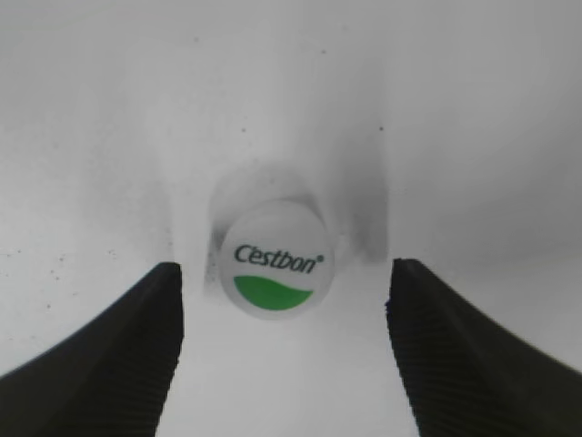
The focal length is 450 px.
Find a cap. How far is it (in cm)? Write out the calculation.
Position in the image: (275, 259)
Endpoints: (218, 268), (332, 249)
Size in the image = √((332 − 218)² + (268 − 249)²) = 116 px
Actual size ≈ 2.9 cm
Distance from the camera = focal length × actual size / size in the image = 450 × 2.9 / 116 = 11.2 cm
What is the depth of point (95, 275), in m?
0.12
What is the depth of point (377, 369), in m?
0.13
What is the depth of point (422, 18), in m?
0.10
